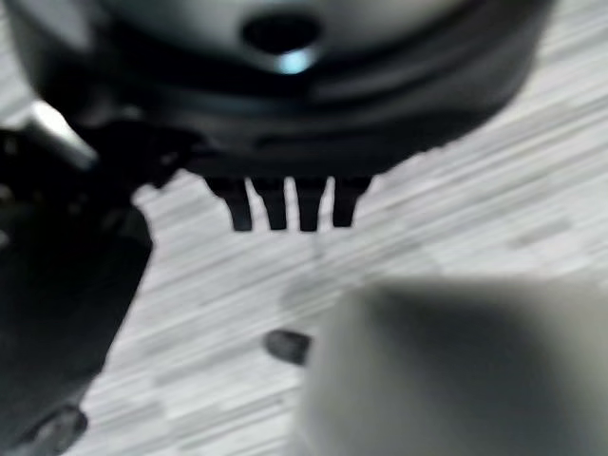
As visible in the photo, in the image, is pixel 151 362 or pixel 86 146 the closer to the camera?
pixel 86 146

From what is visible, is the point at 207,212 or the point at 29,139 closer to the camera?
the point at 29,139

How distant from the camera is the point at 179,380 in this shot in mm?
629

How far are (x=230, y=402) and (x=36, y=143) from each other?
2.158ft

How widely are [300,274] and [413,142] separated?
52.6cm

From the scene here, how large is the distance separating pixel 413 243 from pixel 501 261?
0.517ft

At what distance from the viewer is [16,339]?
6.6 centimetres

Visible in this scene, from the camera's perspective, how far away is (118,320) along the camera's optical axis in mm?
89

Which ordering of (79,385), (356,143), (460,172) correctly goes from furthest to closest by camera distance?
1. (460,172)
2. (79,385)
3. (356,143)

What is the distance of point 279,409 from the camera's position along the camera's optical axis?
57.7 cm

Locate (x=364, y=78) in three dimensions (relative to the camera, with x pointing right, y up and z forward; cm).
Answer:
(1.1, 2.9, 5.2)

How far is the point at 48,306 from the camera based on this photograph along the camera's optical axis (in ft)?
0.230

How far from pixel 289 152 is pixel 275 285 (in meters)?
0.537

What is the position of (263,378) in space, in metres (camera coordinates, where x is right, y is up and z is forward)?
(-0.080, -0.290, 0.589)

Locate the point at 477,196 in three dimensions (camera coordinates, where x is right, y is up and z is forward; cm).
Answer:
(33.3, 8.0, 54.3)

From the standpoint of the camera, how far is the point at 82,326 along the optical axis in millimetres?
79

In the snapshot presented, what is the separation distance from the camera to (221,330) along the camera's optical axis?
0.612m

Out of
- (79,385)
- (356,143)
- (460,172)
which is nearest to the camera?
(356,143)

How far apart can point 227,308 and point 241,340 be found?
0.243 ft

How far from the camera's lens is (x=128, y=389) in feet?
2.145

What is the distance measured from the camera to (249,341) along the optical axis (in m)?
0.598

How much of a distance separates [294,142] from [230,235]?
22.42 inches

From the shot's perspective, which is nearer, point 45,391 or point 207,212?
point 45,391
